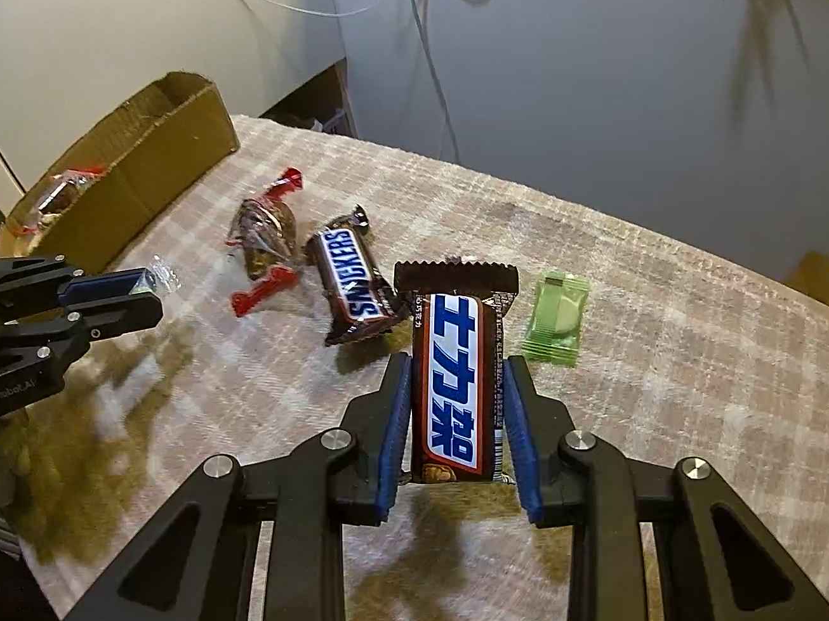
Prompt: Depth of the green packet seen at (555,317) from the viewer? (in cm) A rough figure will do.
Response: 17 centimetres.

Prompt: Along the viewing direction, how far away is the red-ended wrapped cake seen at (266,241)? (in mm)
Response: 182 millimetres.

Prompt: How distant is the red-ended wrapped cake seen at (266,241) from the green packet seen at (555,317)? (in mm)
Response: 145 millimetres.

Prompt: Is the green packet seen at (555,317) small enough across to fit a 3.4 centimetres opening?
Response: Yep.

